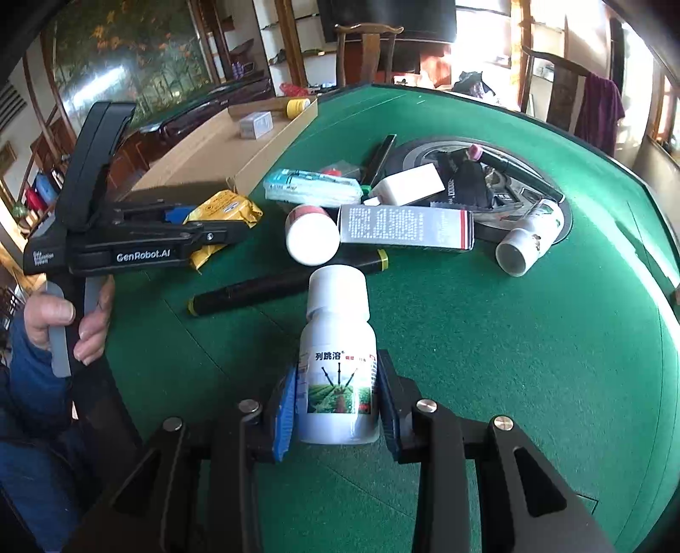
Of the two, the spot at pixel [513, 312] and the spot at pixel [505, 206], the farther is the spot at pixel [505, 206].
From the look of it, the spot at pixel [421, 240] is 16.7 cm from the camera.
The camera depth at the spot at pixel [494, 427] is 6.2 cm.
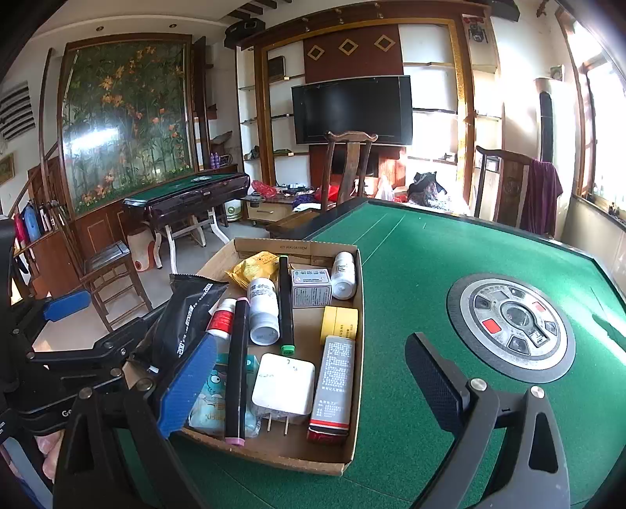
Of the two, the spot at pixel [143, 273] and the spot at pixel [267, 98], the farther is the spot at pixel [267, 98].
From the look of it, the spot at pixel [388, 407] is 17.4 cm from the camera.
The camera depth at the spot at pixel [279, 81] is 225.6 cm.
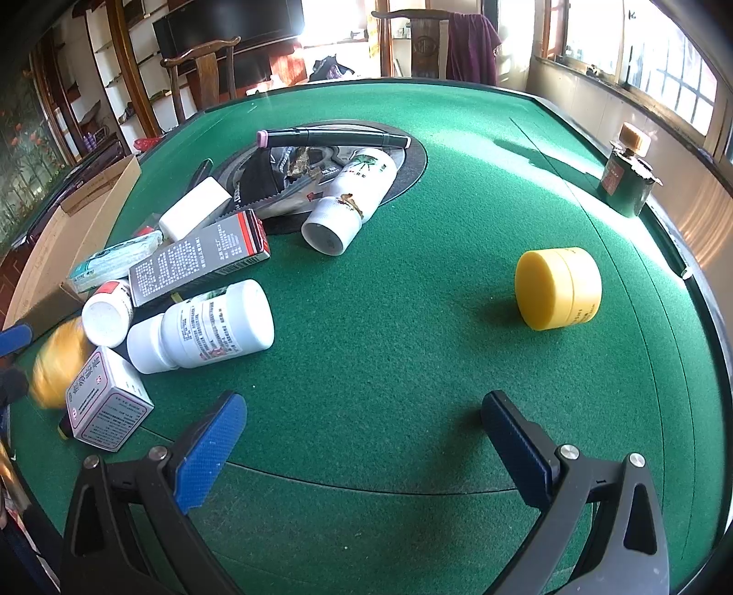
Of the two, the spot at pixel [469, 489] and the spot at pixel [183, 305], the farther is the spot at pixel [183, 305].
From the look of it, the spot at pixel [370, 292] is 15.4 cm from the camera.
The camera depth at the spot at pixel [207, 253] is 14.5 cm.
